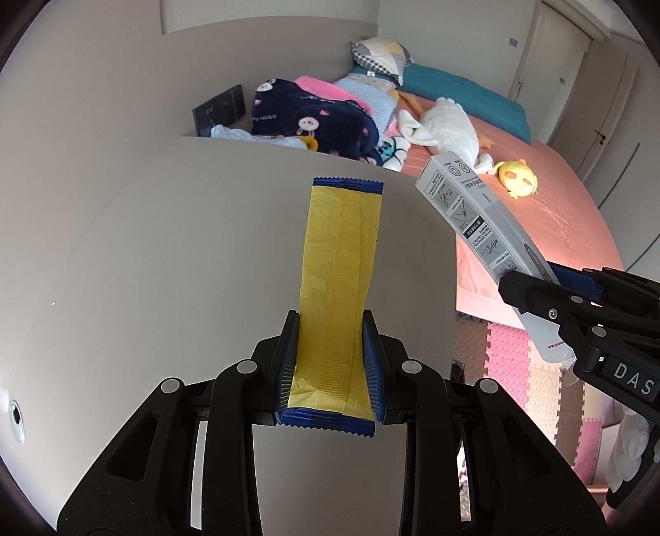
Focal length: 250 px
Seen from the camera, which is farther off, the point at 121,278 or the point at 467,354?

point at 467,354

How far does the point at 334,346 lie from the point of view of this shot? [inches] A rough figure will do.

4

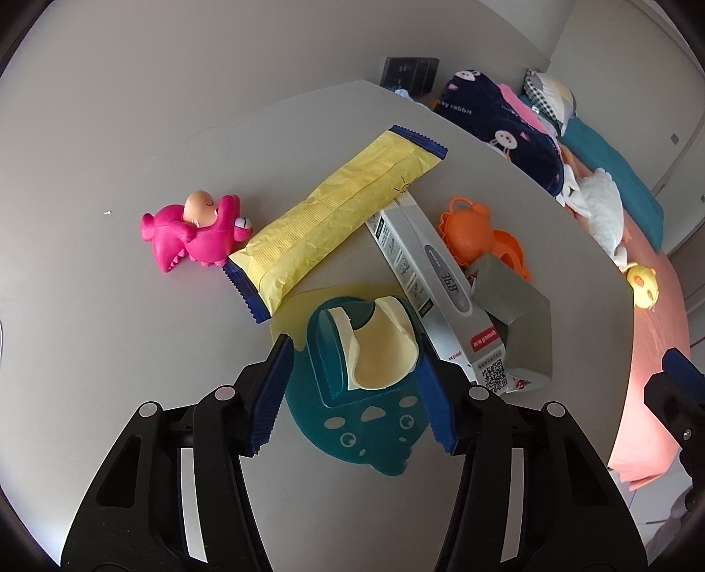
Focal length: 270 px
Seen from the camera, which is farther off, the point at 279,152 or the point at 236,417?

point at 279,152

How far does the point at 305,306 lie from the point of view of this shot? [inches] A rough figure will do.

6

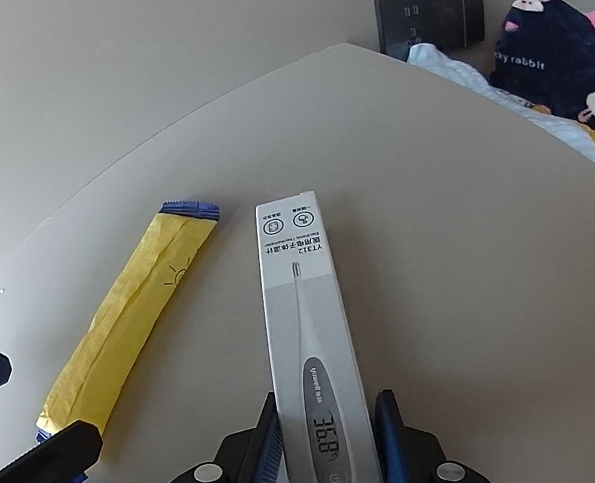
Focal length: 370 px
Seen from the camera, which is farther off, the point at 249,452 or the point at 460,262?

point at 460,262

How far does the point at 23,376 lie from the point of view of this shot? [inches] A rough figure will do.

7

